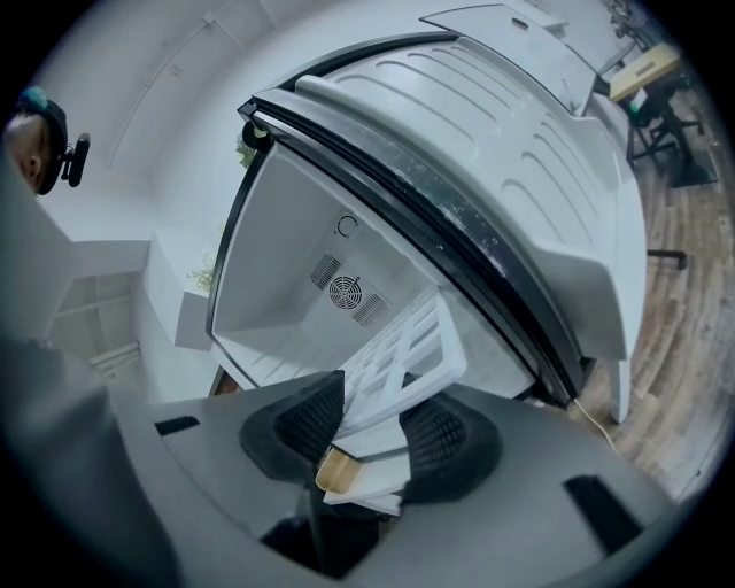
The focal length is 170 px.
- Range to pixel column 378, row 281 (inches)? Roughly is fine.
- 15 in.
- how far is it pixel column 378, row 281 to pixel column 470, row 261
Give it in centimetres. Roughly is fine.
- 28 cm.
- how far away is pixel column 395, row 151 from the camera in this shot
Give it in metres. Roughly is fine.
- 0.08 m.
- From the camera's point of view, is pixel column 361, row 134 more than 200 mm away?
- No.
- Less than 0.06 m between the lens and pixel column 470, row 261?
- No.
